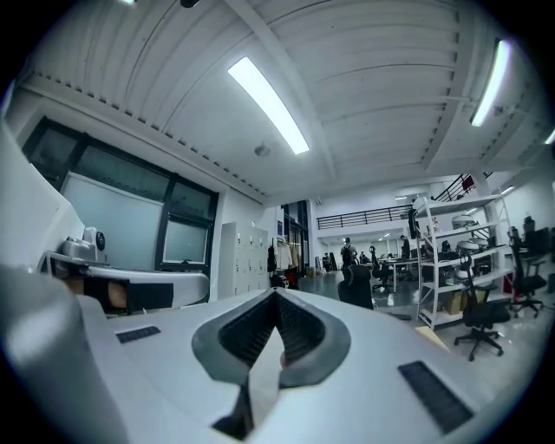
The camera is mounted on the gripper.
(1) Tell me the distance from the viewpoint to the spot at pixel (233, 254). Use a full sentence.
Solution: The spot at pixel (233, 254) is at a depth of 1935 mm.
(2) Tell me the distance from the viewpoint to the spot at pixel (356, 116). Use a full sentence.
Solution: The spot at pixel (356, 116) is at a depth of 1178 mm.
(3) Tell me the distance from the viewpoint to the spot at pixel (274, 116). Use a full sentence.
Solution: The spot at pixel (274, 116) is at a depth of 1011 mm.
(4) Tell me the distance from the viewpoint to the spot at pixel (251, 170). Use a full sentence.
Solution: The spot at pixel (251, 170) is at a depth of 2352 mm.
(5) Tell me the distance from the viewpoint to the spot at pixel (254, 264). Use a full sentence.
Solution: The spot at pixel (254, 264) is at a depth of 2265 mm.
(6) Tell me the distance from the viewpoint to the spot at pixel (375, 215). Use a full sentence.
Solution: The spot at pixel (375, 215) is at a depth of 4470 mm.
